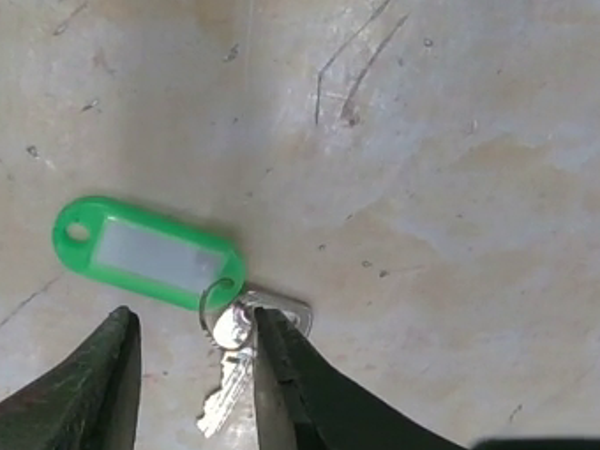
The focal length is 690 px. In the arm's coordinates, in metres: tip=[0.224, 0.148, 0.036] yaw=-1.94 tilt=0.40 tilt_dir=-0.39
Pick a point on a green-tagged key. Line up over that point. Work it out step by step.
Green-tagged key: pixel (117, 244)
Where the gripper would land: (199, 256)
Error right in the image ≈ -0.021 m
Error up in the image ≈ 0.004 m
Image right, in the arm's axes = (cos(yaw), sin(yaw)) = (cos(-1.94), sin(-1.94)) = (-0.361, -0.933)
Image up, in the arm's axes = (-sin(yaw), cos(yaw)) = (0.933, -0.361)
Move = error right · image right + error up · image up = -0.021 · (-0.361, -0.933) + 0.004 · (0.933, -0.361) = (0.011, 0.018) m
Goal = tip + move = (0.224, 0.148) + (0.011, 0.018) = (0.235, 0.166) m
Distance to move = √(0.011² + 0.018²) = 0.021 m
Lined up already (within 0.02 m)? 0.021 ≥ 0.02, so no
